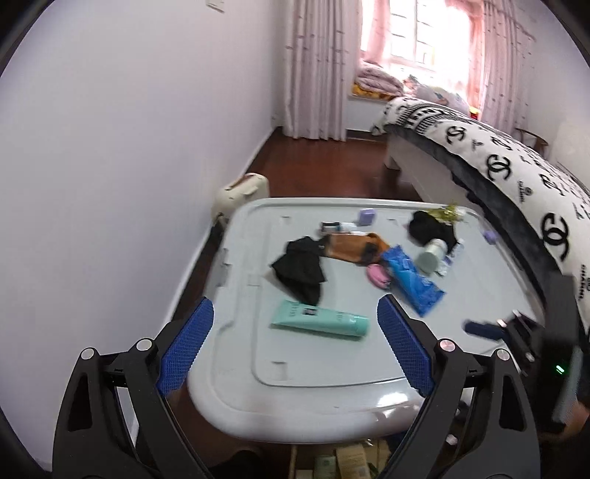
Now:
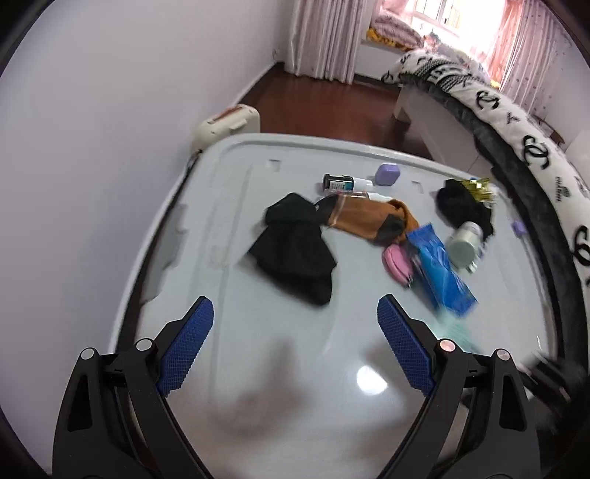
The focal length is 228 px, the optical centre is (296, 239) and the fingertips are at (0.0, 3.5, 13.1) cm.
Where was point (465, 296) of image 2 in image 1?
[431, 289]
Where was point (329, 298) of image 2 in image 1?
[319, 300]
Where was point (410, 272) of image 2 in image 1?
[387, 280]
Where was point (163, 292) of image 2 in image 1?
[217, 302]
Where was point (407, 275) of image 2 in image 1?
[385, 282]
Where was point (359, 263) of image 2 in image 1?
[349, 278]
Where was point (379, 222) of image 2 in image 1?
[360, 249]
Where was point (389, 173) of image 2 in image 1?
[367, 215]
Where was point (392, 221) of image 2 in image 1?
[370, 247]
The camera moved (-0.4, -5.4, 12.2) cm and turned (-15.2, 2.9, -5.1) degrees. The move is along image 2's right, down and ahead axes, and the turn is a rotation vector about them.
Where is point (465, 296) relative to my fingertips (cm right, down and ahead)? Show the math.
Same point in image 1: (431, 289)
Lens distortion: large, but it has little effect on this depth
Corrected for the turn = (431, 289) rotated by (15.2, -2.9, 5.1) degrees = (410, 238)
Disparity in y = 238 − 296 = -58 px
Pixels from centre = 238 − 239 = -1 px
Depth = (focal length × move down − pixels from centre × move ahead) ÷ disparity = (228 × (-5.4) − (-1) × 12.2) ÷ (-58) = (-1231.2 − (-12.2)) ÷ (-58) = -1219 ÷ (-58) = 21.0 cm
Right of the camera ≈ 20.1 cm
Down from the camera ≈ 6.8 cm
From the fingertips = (right, down, depth) − fingertips = (20.1, 6.8, 21.0) − (0.0, 3.5, 13.1) = (20.1, 3.3, 7.9) cm
Between the fingers? no
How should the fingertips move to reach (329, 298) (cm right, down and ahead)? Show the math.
Same point in image 1: (319, 300)
Lens distortion: small
Corrected for the turn = (319, 300) rotated by (15.2, -2.9, 5.1) degrees = (304, 239)
Disparity in y = 239 − 298 = -59 px
Pixels from centre = 239 − 239 = 0 px
Depth = (focal length × move down − pixels from centre × move ahead) ÷ disparity = (228 × (-5.4) − 0 × 12.2) ÷ (-59) = (-1231.2 − 0) ÷ (-59) = -1231.2 ÷ (-59) = 20.9 cm
Right of the camera ≈ 3.1 cm
Down from the camera ≈ 5.6 cm
From the fingertips = (right, down, depth) − fingertips = (3.1, 5.6, 20.9) − (0.0, 3.5, 13.1) = (3.1, 2.1, 7.8) cm
Between the fingers? no
